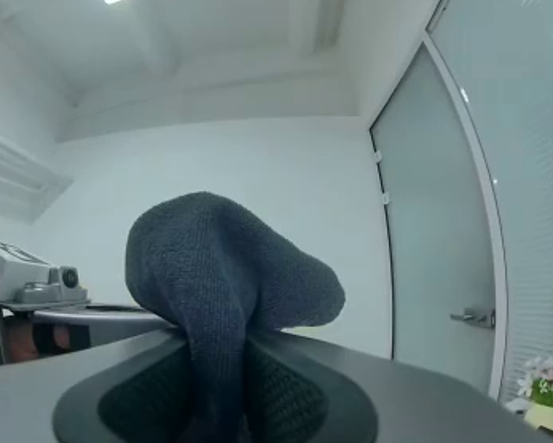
Prompt: Find the distance between the surface at column 429, row 160 and the surface at column 15, row 177.
Response: 3.25m

Prompt: Along the viewing direction, how far away is the surface at column 72, row 136?
Response: 1.93m

Prompt: Locate the cloth and estimate the distance from the camera (m).
Response: column 220, row 278, 0.09m

